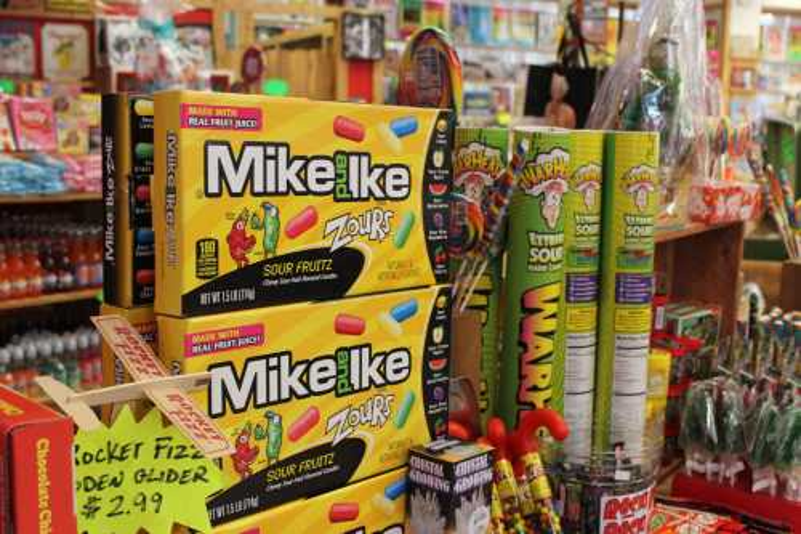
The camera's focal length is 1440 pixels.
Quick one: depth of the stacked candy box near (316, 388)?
1.22 meters
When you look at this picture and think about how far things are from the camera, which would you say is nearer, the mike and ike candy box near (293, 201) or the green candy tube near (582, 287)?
the mike and ike candy box
